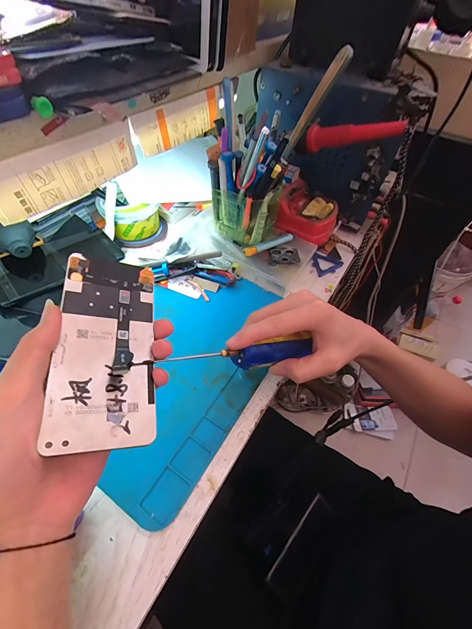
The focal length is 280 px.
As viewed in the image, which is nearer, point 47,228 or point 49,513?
point 49,513

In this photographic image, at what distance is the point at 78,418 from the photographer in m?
0.18

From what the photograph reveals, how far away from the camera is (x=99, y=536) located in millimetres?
225

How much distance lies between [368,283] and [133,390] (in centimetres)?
81.3

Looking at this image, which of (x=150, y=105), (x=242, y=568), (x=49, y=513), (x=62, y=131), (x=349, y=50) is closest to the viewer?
(x=49, y=513)

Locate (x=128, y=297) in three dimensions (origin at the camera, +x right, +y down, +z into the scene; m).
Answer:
(-0.092, -0.015, 0.238)

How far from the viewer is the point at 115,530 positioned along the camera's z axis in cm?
22.8

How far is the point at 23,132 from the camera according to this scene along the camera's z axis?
218mm

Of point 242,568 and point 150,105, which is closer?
point 150,105

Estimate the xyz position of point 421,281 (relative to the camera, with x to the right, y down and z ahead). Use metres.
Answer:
(0.588, -0.104, 0.880)

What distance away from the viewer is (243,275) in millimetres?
419

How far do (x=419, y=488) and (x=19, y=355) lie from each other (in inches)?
53.41

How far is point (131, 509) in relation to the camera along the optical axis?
9.21 inches

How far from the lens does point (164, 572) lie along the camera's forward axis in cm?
21.4

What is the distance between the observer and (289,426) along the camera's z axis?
52.4 cm

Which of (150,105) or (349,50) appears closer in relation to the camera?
(349,50)

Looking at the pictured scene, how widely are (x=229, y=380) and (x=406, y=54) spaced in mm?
514

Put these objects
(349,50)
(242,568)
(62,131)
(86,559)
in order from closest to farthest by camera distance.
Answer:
(86,559)
(62,131)
(349,50)
(242,568)

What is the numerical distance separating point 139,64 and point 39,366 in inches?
11.18

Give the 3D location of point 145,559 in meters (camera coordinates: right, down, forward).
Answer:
(-0.071, 0.193, 0.218)

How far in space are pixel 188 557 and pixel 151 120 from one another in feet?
1.82

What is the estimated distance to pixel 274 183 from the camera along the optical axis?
360 millimetres

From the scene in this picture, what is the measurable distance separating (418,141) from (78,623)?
79.9 centimetres
